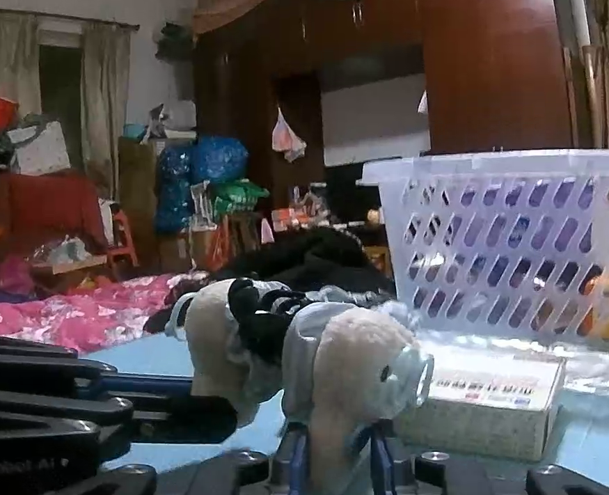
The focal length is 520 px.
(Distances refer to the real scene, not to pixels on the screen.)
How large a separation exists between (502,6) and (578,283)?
2601 mm

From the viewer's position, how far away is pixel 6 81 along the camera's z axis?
3.18 metres

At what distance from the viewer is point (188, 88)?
406.0 cm

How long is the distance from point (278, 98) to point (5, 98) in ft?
6.51

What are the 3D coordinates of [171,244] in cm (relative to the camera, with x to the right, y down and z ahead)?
(-93.0, -3.2, 355.7)

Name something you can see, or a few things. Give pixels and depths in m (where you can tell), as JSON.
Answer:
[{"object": "flat white box", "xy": [491, 402]}, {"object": "basket", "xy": [553, 249], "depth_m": 0.291}, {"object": "plush toy", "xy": [344, 357], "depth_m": 0.134}]

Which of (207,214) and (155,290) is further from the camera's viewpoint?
(207,214)

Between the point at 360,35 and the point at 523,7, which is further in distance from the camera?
the point at 360,35

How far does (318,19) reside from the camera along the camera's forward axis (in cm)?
313.5

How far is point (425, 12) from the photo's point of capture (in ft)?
8.72

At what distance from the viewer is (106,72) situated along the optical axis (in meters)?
3.75

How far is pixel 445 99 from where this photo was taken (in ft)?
8.71

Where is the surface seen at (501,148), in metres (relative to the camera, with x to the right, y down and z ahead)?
(0.991, -0.523, 2.484)

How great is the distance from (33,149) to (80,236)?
2.141 feet

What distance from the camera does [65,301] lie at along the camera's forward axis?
72.63 inches

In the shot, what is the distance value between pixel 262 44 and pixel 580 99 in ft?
7.01

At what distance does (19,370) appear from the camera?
19.3cm

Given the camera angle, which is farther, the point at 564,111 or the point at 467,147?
the point at 467,147
